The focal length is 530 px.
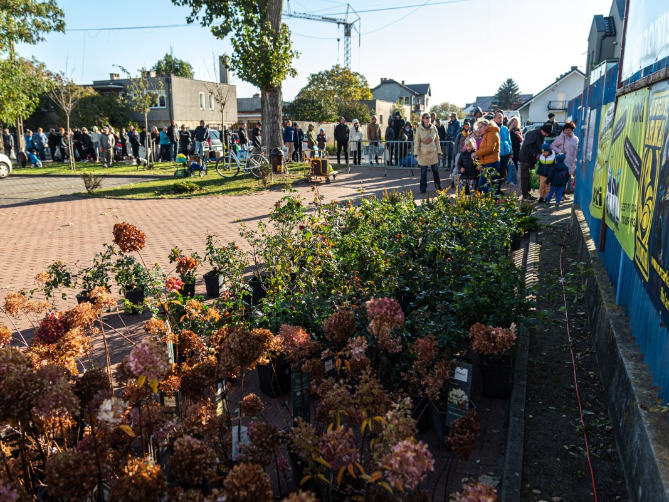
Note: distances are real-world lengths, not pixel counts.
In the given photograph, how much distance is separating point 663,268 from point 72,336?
3242 millimetres

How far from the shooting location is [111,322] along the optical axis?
19.3ft

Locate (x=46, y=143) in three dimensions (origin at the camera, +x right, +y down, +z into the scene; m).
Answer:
(-16.41, -6.13, 30.36)

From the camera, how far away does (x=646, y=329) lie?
3.50 metres

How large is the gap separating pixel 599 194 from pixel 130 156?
2472 cm

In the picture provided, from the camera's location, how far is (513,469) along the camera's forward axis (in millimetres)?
3107

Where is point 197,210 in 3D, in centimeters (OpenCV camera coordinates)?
(-327, -97, 1267)

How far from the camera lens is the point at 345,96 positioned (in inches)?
2143

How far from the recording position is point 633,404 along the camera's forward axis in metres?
3.11

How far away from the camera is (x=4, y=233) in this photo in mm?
10514

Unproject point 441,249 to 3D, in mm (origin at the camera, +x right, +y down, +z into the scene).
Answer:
(1042, -15, 5125)

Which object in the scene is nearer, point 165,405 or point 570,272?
point 165,405

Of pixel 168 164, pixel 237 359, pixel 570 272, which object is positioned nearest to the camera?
pixel 237 359

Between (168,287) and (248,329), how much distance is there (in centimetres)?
114

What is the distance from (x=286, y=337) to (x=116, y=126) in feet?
144

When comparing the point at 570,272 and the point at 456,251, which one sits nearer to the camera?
the point at 456,251

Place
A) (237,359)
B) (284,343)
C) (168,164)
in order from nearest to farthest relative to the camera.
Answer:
(237,359) → (284,343) → (168,164)

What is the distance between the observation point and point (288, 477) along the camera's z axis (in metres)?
3.14

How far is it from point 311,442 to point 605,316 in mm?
3399

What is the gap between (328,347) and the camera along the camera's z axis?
12.8ft

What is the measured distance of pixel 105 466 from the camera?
2100 mm

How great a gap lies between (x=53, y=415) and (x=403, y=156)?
1847 centimetres

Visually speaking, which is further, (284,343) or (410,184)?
(410,184)
